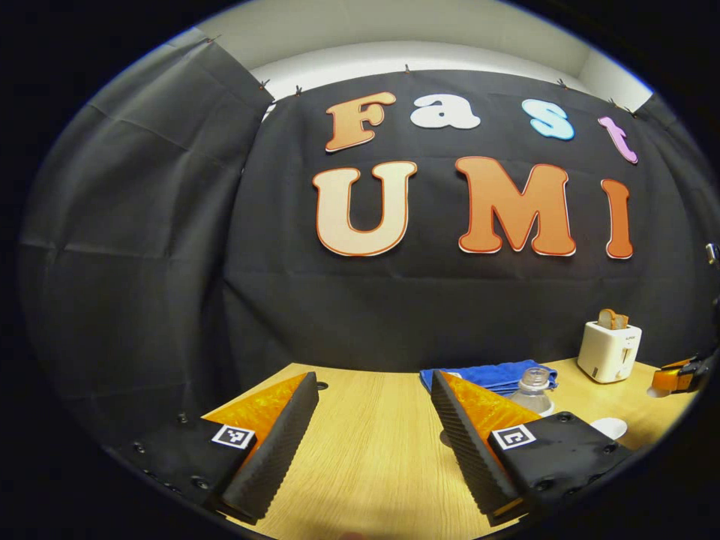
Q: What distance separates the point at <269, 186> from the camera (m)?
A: It's roughly 0.773 m from the lens.
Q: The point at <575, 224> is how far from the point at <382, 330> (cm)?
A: About 73.6 cm, straight-line.
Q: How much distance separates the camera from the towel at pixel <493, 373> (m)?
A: Close to 0.530 m.
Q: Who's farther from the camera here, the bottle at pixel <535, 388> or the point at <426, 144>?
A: The point at <426, 144> is further.
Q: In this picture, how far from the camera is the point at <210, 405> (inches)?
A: Roughly 21.3 in.
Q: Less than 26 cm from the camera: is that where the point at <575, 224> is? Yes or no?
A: No.
